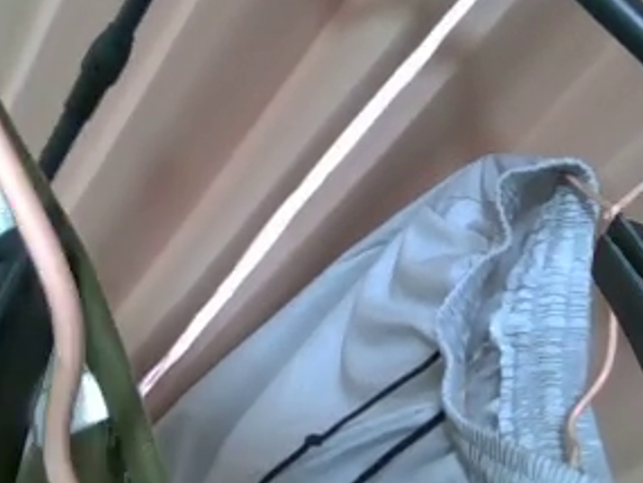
farther one between the spot at (567, 344) and the spot at (380, 332) ... the spot at (380, 332)
farther one between the spot at (520, 468) and the spot at (21, 30) ... the spot at (21, 30)
farther one between the spot at (511, 242) and the spot at (48, 80) ... the spot at (48, 80)
the spot at (199, 213) depth estimate ... 33 inches
3D dist the spot at (567, 344) to the spot at (21, 30) ... 30 inches
the spot at (511, 242) → the spot at (380, 332) length ... 5 inches
